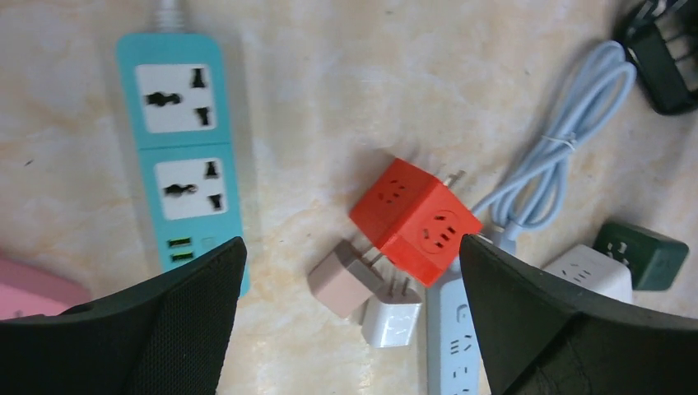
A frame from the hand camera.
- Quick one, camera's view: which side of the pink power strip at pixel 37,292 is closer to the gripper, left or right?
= right
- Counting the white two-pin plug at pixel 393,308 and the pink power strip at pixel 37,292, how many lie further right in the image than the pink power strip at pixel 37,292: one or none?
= one
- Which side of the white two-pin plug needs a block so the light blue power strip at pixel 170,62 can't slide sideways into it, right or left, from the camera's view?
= left
